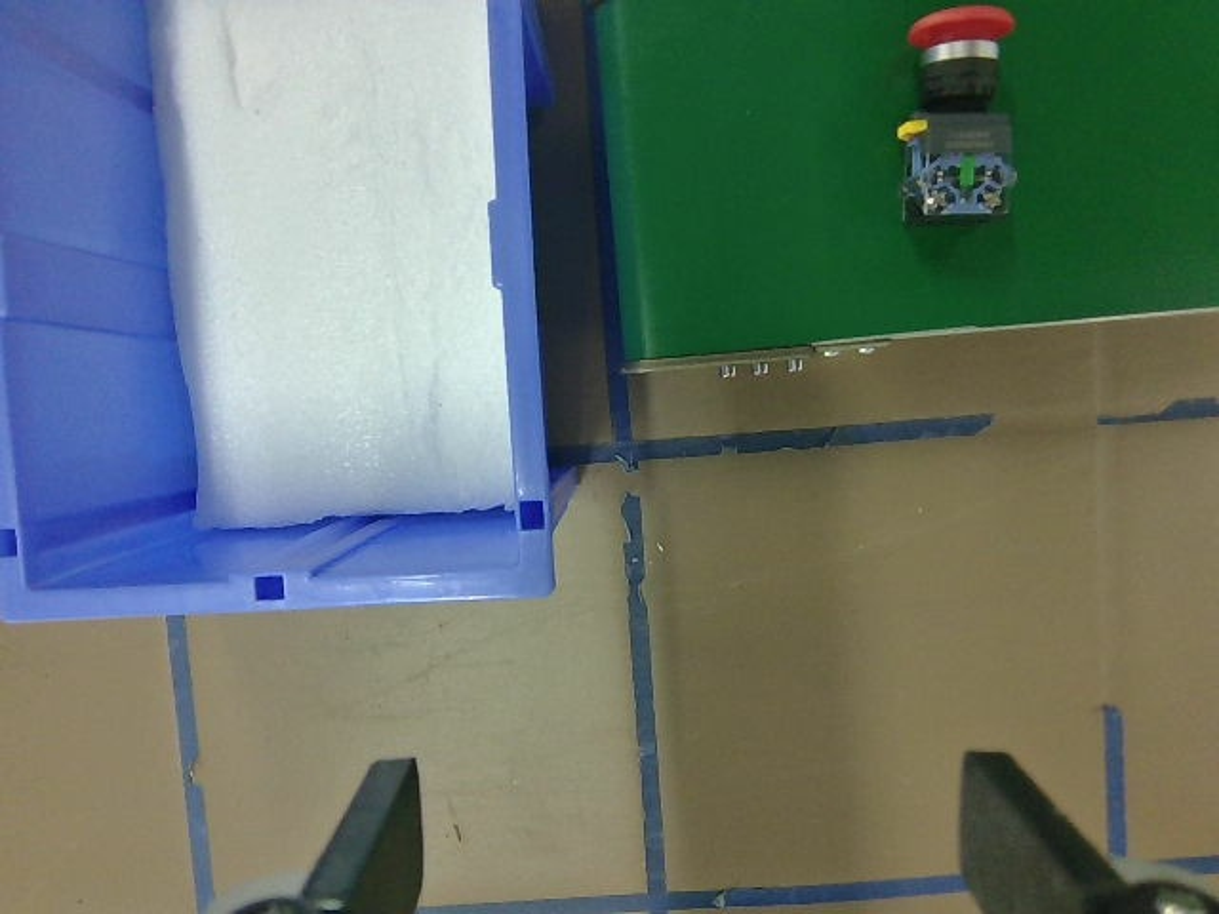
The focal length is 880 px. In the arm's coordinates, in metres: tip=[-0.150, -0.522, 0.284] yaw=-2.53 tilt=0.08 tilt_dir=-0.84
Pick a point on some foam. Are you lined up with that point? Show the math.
Foam: at (324, 124)
Where the gripper would land: (650, 556)
Gap right in the picture ≈ -0.147 m
Gap up in the picture ≈ 0.207 m
Picture right, in the arm's axes = (cos(yaw), sin(yaw)) = (cos(-2.53), sin(-2.53)) = (-0.819, -0.574)
Picture up, in the arm's axes = (-sin(yaw), cos(yaw)) = (0.574, -0.819)
Move = gap right · picture right + gap up · picture up = -0.147 · (-0.819, -0.574) + 0.207 · (0.574, -0.819) = (0.239, -0.085) m
Target = tip + move = (-0.150, -0.522) + (0.239, -0.085) = (0.089, -0.607) m
Length of the move = √(0.239² + (-0.085)²) = 0.254 m
Lined up (within 0.02 m)? 0.254 ≥ 0.02, so no
